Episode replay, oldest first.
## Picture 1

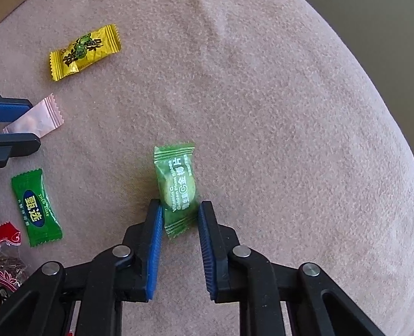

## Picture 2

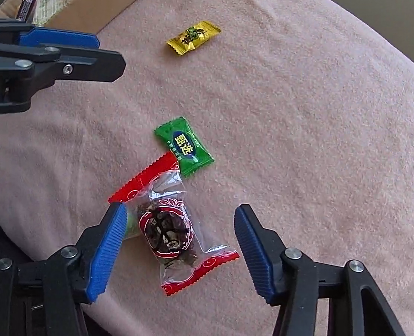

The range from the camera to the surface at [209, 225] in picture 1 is 9.8 cm.
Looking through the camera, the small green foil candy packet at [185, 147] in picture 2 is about 17.0 cm away.
